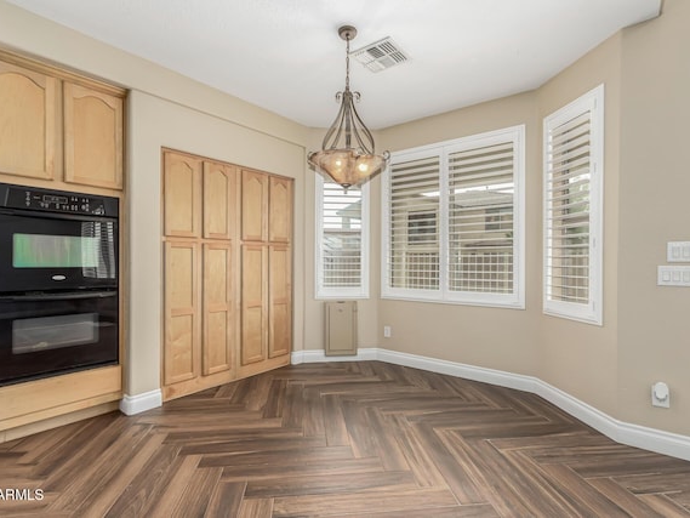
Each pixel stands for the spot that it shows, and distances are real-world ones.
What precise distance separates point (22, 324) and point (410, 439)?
2736 millimetres

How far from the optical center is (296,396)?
3.55m

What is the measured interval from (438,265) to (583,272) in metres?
1.47

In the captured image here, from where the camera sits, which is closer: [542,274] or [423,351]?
[542,274]

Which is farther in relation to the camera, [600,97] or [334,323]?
[334,323]

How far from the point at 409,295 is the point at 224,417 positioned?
2.34m

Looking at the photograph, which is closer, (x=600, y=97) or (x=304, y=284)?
(x=600, y=97)

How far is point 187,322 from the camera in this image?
140 inches

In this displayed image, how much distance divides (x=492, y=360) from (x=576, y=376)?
867 millimetres

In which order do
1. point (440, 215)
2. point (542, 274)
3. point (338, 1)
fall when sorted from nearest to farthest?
point (338, 1), point (542, 274), point (440, 215)

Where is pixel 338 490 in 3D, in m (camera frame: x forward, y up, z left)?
(2.10, -1.24, 0.03)

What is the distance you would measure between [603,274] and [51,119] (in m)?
4.06

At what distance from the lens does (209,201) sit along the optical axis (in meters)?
3.72

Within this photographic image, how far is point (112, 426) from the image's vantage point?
288 cm

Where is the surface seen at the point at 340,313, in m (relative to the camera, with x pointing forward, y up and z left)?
(4.66, -0.65, 0.06)

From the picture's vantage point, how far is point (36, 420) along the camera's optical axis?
2.70m

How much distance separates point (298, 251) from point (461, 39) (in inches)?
106

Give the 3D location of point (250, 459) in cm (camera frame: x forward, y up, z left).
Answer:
(243, -124, 59)

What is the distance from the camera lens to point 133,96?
311 cm

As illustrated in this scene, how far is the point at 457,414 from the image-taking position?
314 cm

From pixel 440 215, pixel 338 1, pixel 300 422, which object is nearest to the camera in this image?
pixel 338 1

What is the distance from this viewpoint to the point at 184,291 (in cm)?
353

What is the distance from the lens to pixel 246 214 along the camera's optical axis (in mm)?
4076
